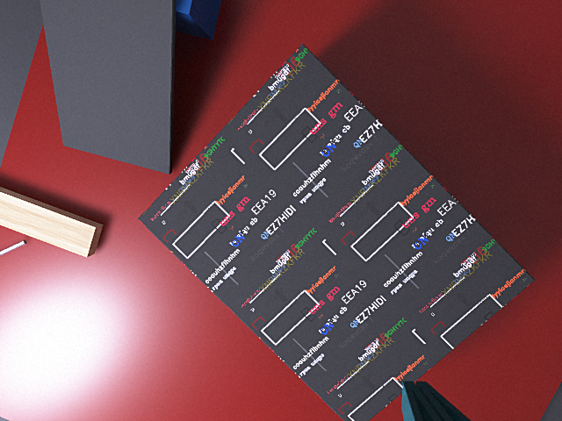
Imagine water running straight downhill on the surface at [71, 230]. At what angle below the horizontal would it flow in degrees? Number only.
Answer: 0
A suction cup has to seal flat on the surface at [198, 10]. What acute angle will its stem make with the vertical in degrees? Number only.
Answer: 90
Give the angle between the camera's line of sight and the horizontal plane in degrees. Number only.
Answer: 81
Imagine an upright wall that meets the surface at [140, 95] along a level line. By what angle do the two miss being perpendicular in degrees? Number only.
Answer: 30
